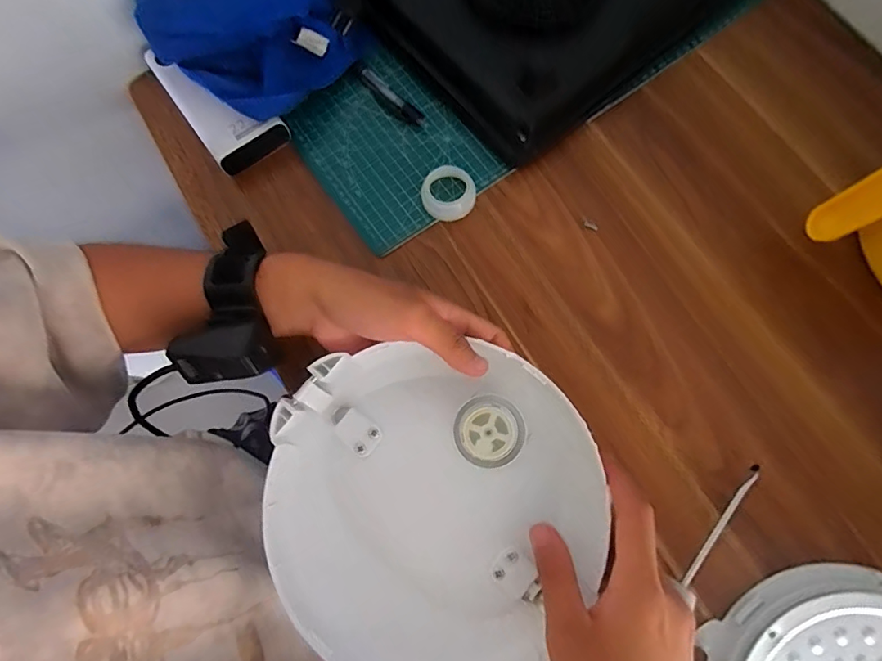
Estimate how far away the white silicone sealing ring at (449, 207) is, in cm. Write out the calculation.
Edges: (448, 164), (448, 222)
Actual size parallel to the image plane ≈ 4.9 cm
Apparent size = 222 - 164 = 58 px
Focal length ≈ 470 px
Depth = focal length * actual size / apparent size = 470 * 4.9 / 58 = 39.7 cm
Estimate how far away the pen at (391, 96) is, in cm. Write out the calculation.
Edges: (357, 68), (422, 124)
Actual size parallel to the image plane ≈ 7.8 cm
Apparent size = sqrt((422 - 357)^2 + (124 - 68)^2) = 86 px
Depth = focal length * actual size / apparent size = 470 * 7.8 / 86 = 42.6 cm
